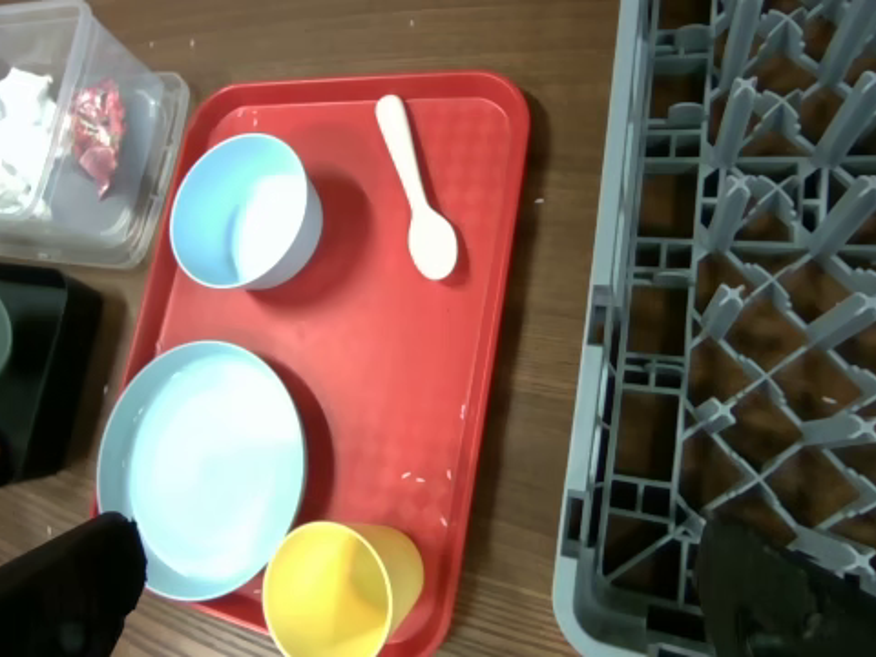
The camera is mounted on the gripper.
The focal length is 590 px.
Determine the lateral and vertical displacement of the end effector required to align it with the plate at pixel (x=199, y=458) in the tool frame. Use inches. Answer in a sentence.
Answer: The in-plane displacement from the gripper axis to the plate at pixel (x=199, y=458) amounts to 6.5 in to the left and 8.1 in down.
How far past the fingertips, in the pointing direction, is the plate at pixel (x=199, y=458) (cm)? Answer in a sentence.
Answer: The gripper's remaining advance to be level with the plate at pixel (x=199, y=458) is 29.2 cm.
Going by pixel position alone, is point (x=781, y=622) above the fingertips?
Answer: No.
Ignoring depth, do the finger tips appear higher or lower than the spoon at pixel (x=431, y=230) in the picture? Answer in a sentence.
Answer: In the picture, the finger tips appear lower than the spoon at pixel (x=431, y=230).
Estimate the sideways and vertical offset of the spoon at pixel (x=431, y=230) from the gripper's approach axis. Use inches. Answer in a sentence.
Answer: To center the spoon at pixel (x=431, y=230) on the tool axis, the gripper moves 0.3 in to the right and 1.6 in down.
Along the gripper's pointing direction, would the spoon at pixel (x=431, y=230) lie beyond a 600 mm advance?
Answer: no
